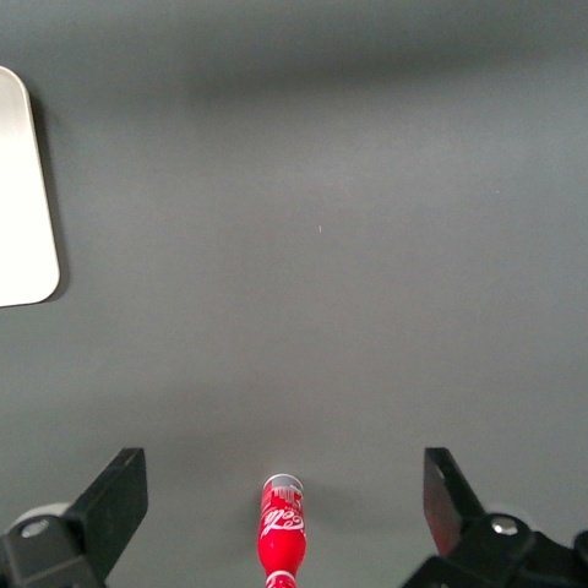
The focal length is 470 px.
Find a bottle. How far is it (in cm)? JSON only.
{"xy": [281, 533], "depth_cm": 48.9}
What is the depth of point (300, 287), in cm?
56.5
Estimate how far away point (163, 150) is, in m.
0.544
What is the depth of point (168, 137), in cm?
54.3
